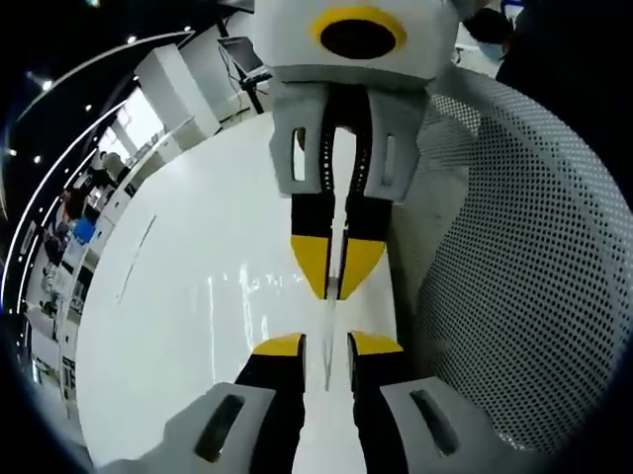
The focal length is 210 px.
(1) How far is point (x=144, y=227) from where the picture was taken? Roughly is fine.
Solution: 46 cm
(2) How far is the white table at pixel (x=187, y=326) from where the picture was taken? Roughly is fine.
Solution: 22 cm
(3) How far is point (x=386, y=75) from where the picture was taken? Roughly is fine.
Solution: 7 cm
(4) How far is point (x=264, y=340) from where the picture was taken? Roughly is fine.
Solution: 19 cm
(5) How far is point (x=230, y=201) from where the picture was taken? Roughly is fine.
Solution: 35 cm
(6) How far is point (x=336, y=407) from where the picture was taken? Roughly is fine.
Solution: 13 cm
